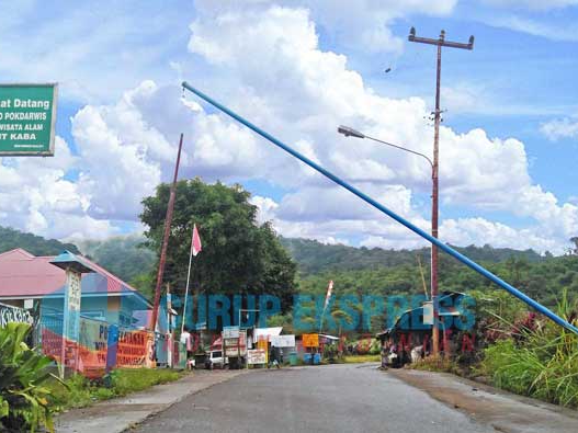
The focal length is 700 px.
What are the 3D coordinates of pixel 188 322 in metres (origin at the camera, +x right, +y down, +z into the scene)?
(-6.18, 6.51, 42.49)

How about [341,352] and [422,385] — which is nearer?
[422,385]

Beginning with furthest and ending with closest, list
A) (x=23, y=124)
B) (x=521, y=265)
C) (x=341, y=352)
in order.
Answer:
(x=341, y=352) > (x=521, y=265) > (x=23, y=124)

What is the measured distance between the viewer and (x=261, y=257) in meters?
39.7

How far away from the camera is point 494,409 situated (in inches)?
423

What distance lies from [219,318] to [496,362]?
97.0 ft

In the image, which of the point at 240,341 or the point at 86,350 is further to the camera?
the point at 240,341

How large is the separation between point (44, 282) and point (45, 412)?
20.9m

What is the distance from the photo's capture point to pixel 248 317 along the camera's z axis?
44.6 m

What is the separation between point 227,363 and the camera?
117 ft

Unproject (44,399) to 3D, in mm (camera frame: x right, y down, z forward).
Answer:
(-2519, 1887, 7099)

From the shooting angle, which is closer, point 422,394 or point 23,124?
point 23,124

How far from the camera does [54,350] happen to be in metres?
13.0

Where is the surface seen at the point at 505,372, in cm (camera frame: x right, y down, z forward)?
(448, 324, 1467)

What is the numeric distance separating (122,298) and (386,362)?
12.4m

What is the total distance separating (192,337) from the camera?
44177 mm

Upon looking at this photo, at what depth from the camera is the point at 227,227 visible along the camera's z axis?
3856 cm

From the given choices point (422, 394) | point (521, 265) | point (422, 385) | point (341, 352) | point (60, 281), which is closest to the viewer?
point (422, 394)

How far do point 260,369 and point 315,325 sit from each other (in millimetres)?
37091

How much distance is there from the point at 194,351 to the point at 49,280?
643 inches

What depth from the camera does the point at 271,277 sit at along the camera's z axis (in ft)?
147

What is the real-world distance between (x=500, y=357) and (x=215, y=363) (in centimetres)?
2262

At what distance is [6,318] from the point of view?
1258 centimetres
